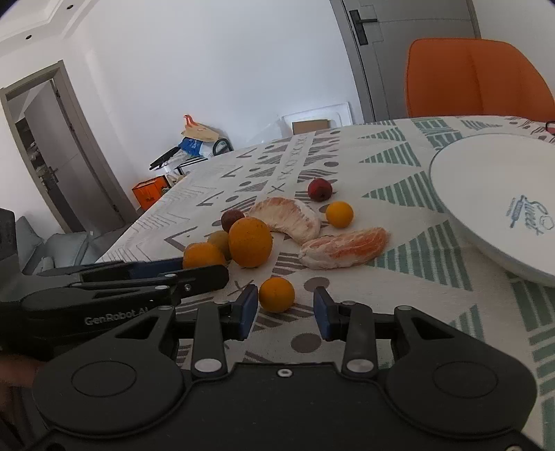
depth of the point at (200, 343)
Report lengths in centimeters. 6.5 centimeters
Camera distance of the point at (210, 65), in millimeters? 1485 millimeters
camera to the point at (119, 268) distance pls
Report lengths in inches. 7.1 inches
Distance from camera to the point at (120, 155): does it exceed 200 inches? nope
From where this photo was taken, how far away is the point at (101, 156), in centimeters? 202.9 centimeters
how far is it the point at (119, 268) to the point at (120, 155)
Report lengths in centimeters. 263.8 centimeters
